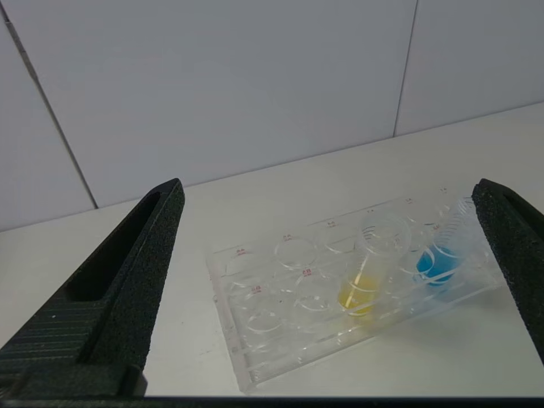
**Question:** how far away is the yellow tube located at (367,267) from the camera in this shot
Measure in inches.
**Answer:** 11.1

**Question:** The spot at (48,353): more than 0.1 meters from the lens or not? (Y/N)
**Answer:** N

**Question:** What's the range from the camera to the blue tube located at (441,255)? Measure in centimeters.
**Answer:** 32.5

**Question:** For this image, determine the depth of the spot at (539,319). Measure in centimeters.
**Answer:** 7.9

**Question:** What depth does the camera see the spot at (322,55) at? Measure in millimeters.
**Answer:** 407

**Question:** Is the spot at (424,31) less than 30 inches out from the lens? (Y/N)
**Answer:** Y

